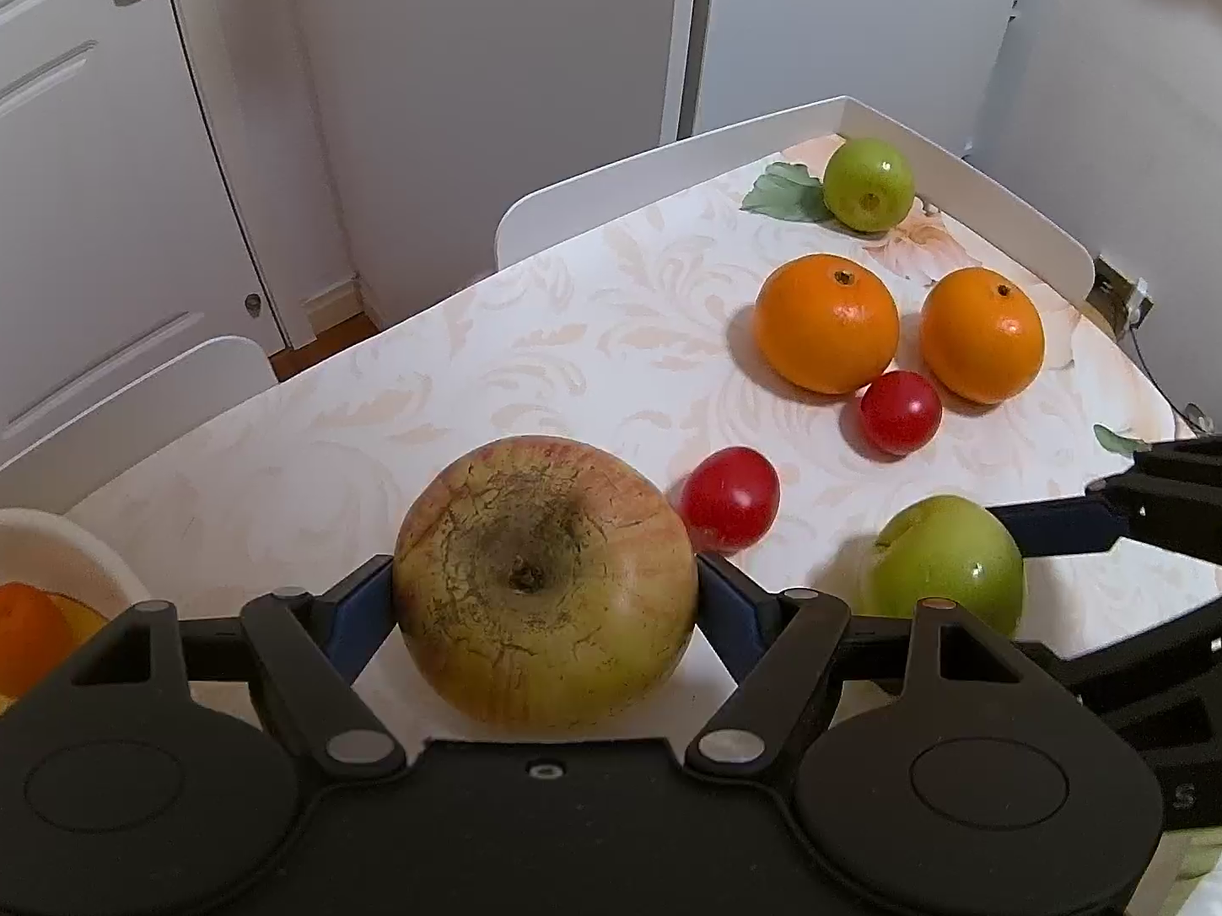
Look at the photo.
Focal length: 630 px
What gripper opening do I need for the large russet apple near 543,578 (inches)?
Approximately 2.5 inches

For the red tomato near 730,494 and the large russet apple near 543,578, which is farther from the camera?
The red tomato

